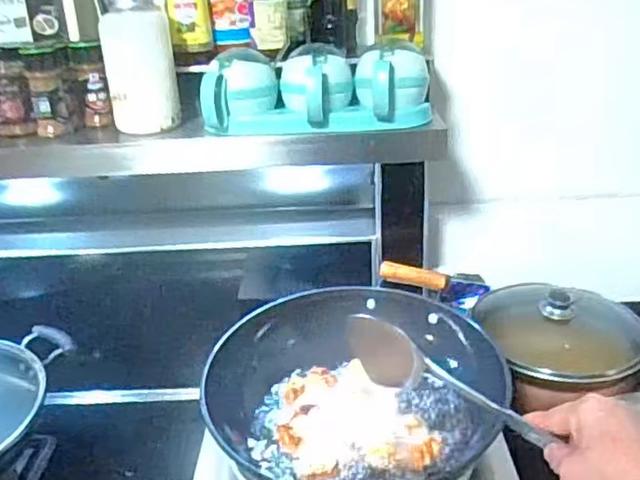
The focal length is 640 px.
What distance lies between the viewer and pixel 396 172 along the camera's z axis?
0.89m

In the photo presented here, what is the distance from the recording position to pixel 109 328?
1.12 m

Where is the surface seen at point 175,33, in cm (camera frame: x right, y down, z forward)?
(-18.0, -25.8, 79.6)

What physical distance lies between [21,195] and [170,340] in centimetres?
37.3

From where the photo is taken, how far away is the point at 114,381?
3.674ft

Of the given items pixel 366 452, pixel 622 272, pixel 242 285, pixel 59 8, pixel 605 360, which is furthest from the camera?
pixel 622 272

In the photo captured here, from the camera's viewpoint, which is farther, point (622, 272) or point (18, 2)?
point (622, 272)

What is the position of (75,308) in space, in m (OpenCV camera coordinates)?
(-0.424, 0.119, 1.104)

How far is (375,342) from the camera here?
2.440ft

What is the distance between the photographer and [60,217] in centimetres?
119.4

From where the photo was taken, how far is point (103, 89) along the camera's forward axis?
0.78 meters

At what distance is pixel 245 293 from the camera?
3.464ft

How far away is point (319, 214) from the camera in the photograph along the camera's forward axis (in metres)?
1.07

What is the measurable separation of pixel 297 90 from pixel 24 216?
0.65 meters

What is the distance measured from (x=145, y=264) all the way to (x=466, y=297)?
0.54 meters

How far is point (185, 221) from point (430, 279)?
493 millimetres

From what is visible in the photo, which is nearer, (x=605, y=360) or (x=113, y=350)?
(x=605, y=360)

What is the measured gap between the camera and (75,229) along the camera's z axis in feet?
3.98

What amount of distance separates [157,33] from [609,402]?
0.59 m

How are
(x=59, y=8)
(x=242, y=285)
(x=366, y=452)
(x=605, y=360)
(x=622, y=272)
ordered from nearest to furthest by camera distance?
(x=366, y=452) < (x=59, y=8) < (x=605, y=360) < (x=242, y=285) < (x=622, y=272)

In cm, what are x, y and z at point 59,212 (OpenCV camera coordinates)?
(-48.6, -5.2, 119.0)

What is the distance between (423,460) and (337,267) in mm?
432

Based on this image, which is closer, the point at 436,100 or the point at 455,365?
the point at 455,365
